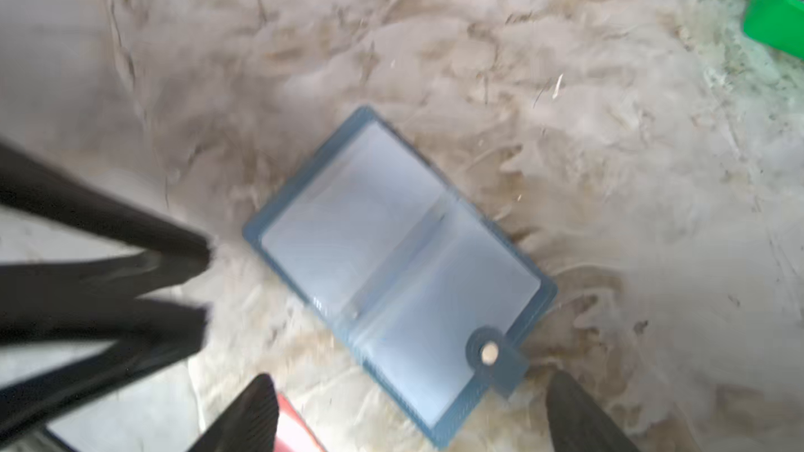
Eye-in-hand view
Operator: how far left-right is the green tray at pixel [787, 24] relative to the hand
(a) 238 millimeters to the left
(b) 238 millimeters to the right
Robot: (b)
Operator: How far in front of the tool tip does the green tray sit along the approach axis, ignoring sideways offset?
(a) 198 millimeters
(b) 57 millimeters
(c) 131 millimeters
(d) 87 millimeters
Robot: (a)
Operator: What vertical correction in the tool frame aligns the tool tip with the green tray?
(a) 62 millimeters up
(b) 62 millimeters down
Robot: (a)
